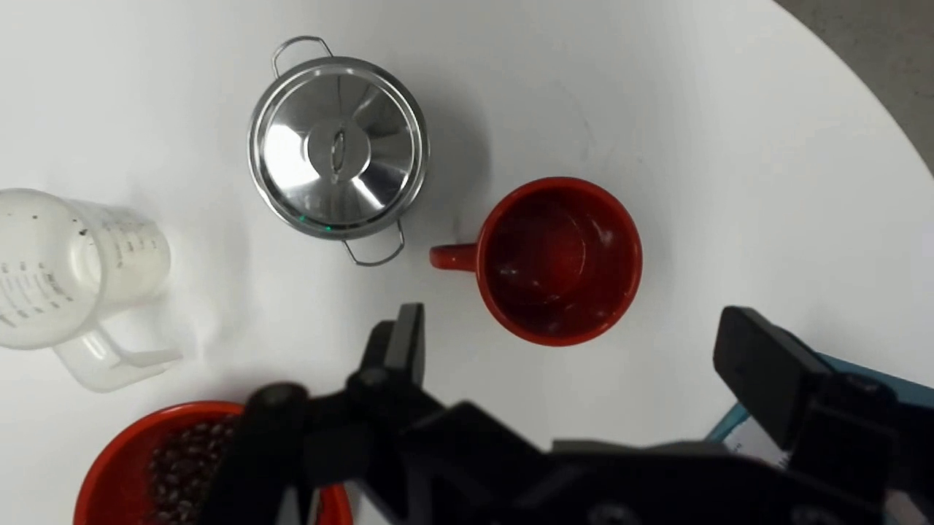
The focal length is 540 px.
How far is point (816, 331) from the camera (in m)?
0.380
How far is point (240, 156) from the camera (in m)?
0.355
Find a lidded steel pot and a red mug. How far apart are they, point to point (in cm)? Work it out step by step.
Lidded steel pot: at (338, 149), depth ≈ 29.3 cm
Red mug: at (560, 263), depth ≈ 36.4 cm
Gap across the image ≈ 14.7 cm
Depth gap = 36.4 - 29.3 = 7.1 cm
Distance = √(gap across the image² + depth gap²) = √(14.7² + 7.1²) = 16.3 cm
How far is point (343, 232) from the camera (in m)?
0.296
